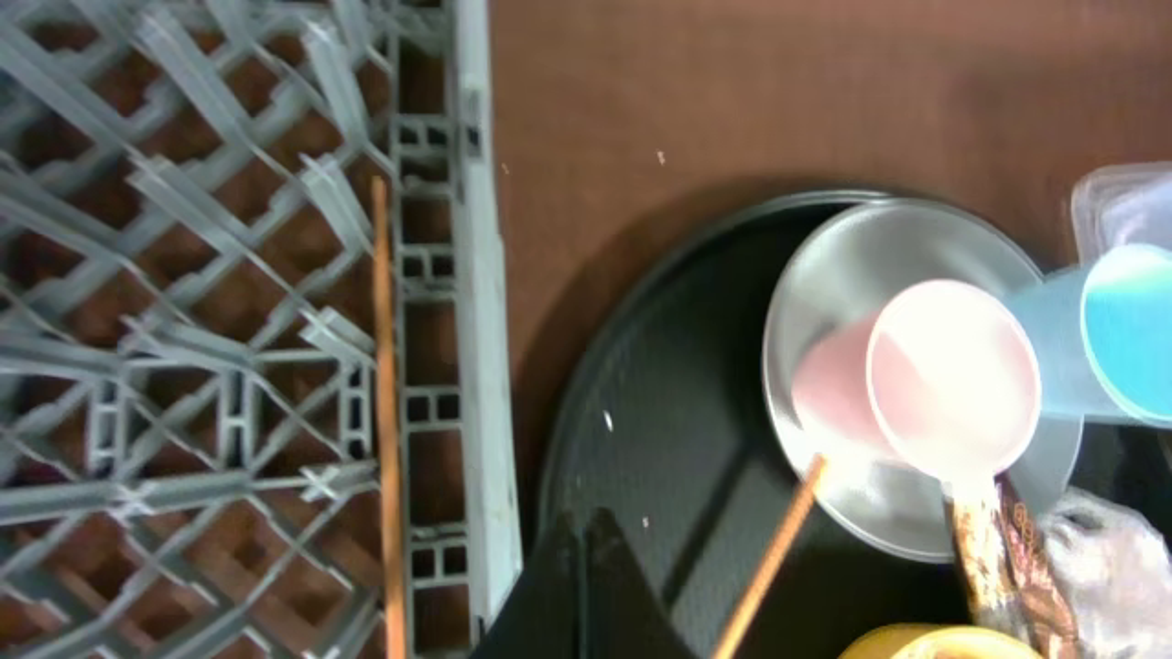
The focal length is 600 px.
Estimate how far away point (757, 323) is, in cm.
32.0
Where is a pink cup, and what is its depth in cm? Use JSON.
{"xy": [918, 383], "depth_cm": 25.2}
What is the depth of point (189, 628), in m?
0.209
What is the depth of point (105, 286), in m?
0.270
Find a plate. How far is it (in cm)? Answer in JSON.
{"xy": [898, 244], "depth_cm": 33.5}
